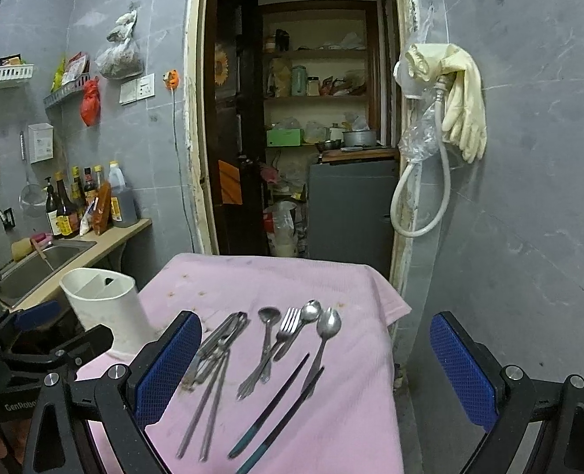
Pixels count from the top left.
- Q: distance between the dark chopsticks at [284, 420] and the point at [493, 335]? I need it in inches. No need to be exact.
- Approximately 19 in
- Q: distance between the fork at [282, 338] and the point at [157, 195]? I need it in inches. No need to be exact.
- Approximately 31 in
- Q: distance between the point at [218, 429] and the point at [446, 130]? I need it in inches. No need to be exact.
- Approximately 27 in
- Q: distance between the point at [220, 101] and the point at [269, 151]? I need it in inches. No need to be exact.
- Approximately 26 in
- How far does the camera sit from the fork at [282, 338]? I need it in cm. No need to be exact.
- Approximately 40 cm
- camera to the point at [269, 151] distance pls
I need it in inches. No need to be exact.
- Approximately 83 in
